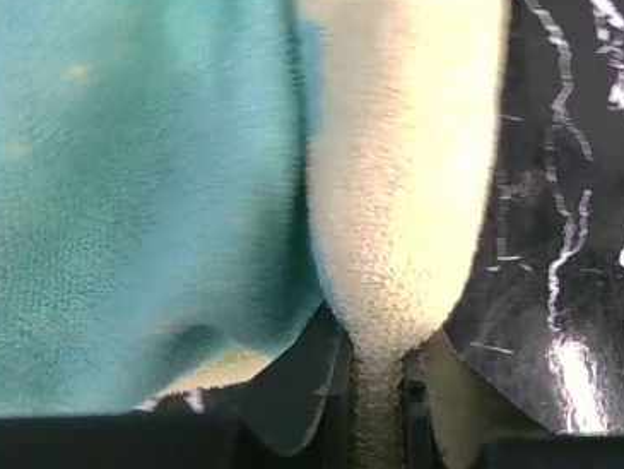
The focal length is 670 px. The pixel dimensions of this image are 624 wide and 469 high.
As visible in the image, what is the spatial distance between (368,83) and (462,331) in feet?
0.315

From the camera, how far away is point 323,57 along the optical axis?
0.116 metres

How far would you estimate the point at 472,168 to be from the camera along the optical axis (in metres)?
0.116

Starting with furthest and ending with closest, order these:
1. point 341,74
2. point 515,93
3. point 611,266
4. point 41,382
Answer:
point 611,266 → point 515,93 → point 41,382 → point 341,74

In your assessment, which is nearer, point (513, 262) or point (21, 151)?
point (21, 151)

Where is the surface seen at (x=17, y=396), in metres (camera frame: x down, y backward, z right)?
(0.031, -0.134, -0.056)

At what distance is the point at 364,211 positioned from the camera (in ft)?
0.362

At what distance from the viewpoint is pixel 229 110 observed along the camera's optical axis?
128 millimetres

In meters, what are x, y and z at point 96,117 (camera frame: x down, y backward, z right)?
(-0.021, -0.123, -0.038)

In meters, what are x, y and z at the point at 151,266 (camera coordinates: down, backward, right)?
(0.006, -0.134, -0.031)

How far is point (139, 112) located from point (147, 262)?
1.14 inches

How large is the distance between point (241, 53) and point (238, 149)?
1.8 cm

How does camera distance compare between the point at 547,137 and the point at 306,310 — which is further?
the point at 547,137

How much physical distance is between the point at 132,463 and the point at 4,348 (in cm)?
10.6

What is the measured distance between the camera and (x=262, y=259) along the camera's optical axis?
0.134 metres

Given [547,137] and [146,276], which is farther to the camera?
[547,137]

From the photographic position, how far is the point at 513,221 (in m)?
0.180

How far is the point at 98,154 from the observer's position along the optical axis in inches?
4.95

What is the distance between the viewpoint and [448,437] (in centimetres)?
7.5

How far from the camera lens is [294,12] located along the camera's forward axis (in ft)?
0.408

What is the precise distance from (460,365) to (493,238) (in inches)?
3.34

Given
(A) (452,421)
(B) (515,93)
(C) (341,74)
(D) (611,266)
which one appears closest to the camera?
(A) (452,421)

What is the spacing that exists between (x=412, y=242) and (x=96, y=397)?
0.237ft
